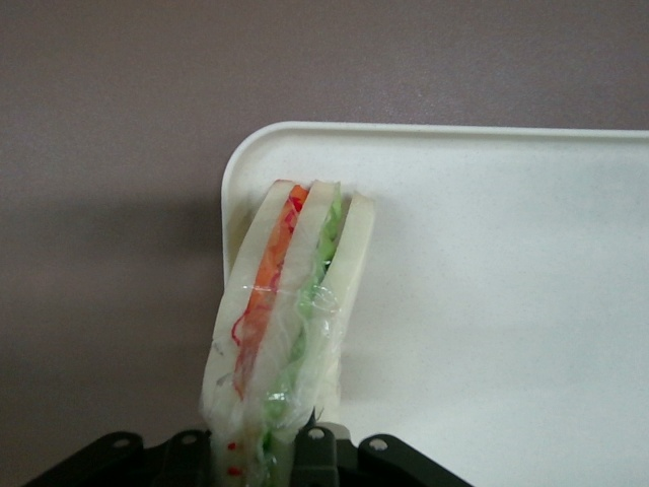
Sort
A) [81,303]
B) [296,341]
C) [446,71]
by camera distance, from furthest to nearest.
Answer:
1. [81,303]
2. [446,71]
3. [296,341]

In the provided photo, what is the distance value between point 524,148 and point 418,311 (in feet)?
0.328

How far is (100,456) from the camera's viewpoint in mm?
100

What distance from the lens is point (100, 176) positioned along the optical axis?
7.88 inches

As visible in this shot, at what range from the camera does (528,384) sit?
8.67 inches

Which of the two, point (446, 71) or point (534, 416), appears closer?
point (446, 71)

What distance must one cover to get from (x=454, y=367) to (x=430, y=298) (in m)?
0.043

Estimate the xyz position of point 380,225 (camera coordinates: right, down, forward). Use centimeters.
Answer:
(2.8, -1.2, 20.4)

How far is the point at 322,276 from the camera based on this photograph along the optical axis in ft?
0.469

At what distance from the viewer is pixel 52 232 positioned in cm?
20.6

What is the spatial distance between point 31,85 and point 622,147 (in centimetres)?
29.6

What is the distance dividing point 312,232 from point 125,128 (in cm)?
12.0

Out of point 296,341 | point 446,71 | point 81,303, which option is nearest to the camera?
point 296,341

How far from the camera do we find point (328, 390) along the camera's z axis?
0.438 feet

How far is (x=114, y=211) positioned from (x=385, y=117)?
148mm

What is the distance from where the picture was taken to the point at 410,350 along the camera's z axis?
0.709ft

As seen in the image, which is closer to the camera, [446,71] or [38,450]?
[446,71]

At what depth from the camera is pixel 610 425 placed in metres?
0.225

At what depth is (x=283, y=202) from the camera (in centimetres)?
16.4

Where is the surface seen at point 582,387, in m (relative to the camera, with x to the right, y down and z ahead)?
(0.144, 0.078, 0.221)

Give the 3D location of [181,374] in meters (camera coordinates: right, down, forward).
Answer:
(-0.082, 0.071, 0.220)

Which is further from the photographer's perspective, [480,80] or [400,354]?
[400,354]
